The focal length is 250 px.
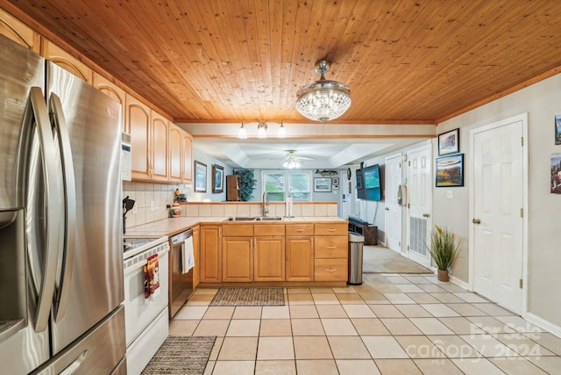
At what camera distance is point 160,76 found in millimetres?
2338

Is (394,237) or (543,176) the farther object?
(394,237)

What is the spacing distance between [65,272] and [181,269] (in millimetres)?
1795

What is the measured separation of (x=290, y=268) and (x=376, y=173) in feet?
12.2

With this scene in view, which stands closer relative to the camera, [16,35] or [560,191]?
[16,35]

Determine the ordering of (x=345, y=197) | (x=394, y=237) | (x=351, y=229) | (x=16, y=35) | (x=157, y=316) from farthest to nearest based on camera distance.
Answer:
(x=345, y=197) > (x=351, y=229) > (x=394, y=237) > (x=157, y=316) > (x=16, y=35)

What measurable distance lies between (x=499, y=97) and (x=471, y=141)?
0.58 m

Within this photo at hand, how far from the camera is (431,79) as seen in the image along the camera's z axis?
7.88 ft

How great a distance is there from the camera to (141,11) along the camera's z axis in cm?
149

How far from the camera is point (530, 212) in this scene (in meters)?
2.42

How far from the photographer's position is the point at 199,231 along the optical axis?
3.14m

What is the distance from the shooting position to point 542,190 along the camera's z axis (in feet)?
7.61

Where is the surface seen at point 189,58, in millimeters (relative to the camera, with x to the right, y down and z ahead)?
(-738, -1048, 2006)

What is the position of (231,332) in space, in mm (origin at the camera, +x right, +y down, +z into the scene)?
(-442, 1314, 2242)

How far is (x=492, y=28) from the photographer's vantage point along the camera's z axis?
1.63 meters

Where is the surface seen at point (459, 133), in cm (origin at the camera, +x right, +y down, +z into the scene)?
(243, -74, 334)

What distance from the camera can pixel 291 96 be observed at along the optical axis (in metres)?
2.82

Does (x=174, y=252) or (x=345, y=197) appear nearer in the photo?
(x=174, y=252)

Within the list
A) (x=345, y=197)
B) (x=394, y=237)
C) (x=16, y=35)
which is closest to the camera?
(x=16, y=35)

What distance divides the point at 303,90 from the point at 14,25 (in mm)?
1746

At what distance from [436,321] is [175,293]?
8.47 feet

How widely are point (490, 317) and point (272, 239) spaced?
2.43 meters

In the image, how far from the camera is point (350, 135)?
12.6 feet
